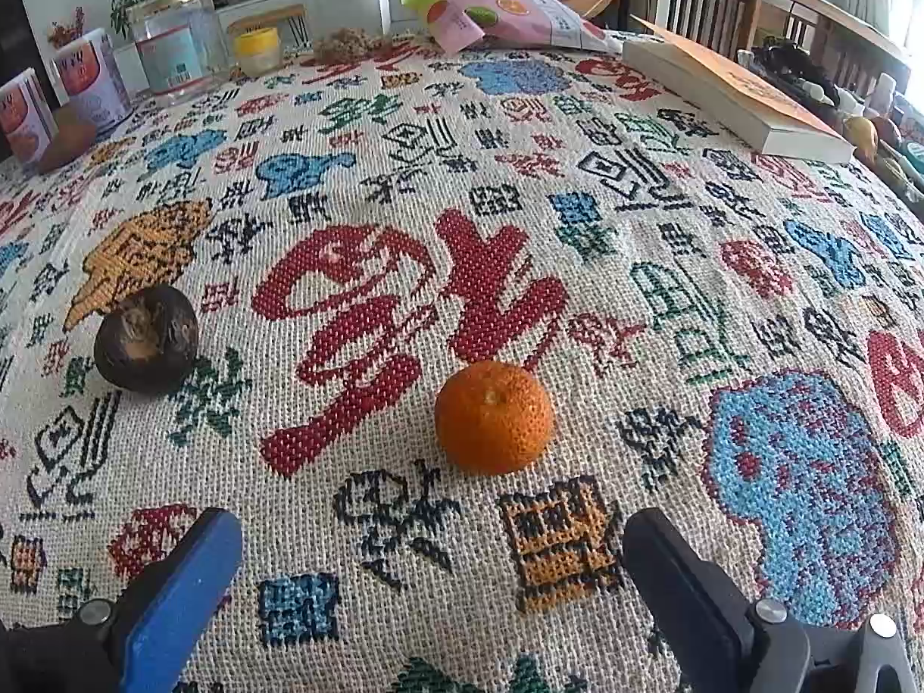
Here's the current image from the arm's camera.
With only the camera's flash lighting them and equally reflective surfaces, which should I tell someone will look dimmer, the orange near x=491, y=410 or the jar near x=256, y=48?
the jar
If the jar stays put and the book is nudged so they separate, which way is the book nudged, left or right, as the camera sees it?
right
In the picture, if the jar slid a little to the left, would the sideways gap between the jar and the book widen?
yes
Pulling a blind down over this picture from the top, which disappears first: the orange near x=491, y=410 or the jar?
the jar
A list sorted from nearest to farthest from the camera puts the book before the orange near x=491, y=410. Is that order correct or wrong?
wrong
